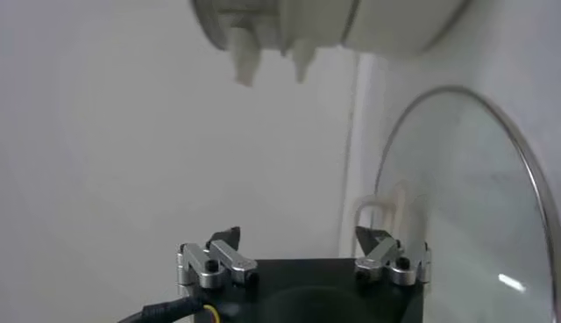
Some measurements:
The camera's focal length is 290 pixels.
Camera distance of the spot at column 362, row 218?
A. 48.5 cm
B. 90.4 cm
A

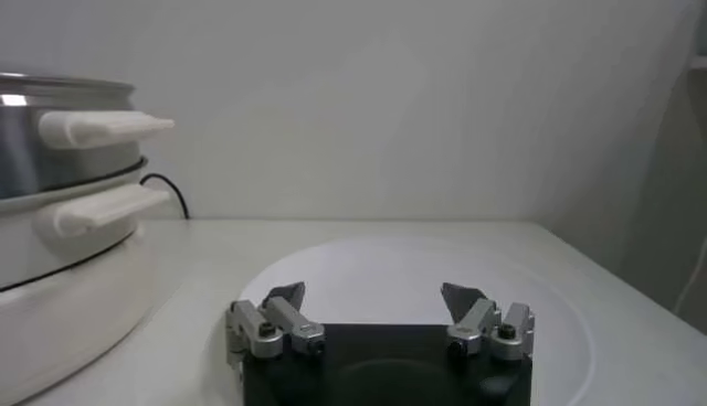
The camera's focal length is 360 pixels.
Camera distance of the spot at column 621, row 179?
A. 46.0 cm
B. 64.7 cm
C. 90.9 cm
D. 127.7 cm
B

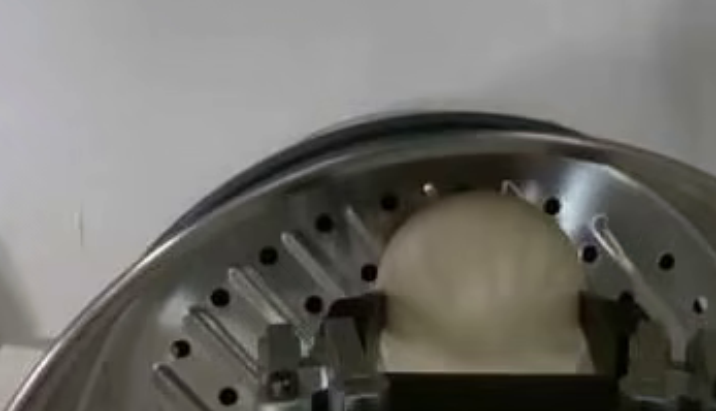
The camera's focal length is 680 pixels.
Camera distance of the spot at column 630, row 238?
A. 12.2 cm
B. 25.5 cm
B

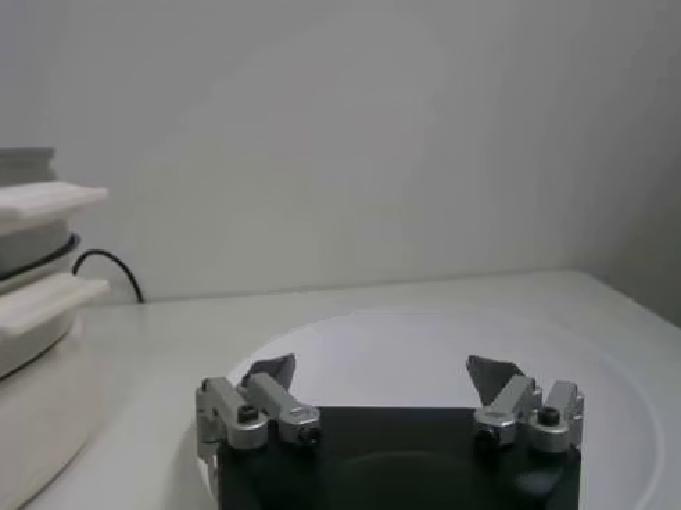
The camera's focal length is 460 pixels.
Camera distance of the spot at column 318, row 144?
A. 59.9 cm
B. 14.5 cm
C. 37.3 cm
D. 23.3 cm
A

